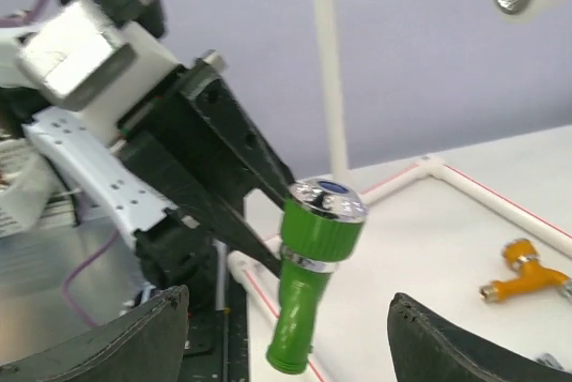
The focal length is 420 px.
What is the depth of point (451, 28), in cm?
67.9
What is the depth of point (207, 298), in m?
0.593
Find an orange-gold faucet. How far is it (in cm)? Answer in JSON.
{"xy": [521, 256], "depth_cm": 52.9}
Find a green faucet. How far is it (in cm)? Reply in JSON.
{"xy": [324, 218], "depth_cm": 18.3}
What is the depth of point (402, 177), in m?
0.695
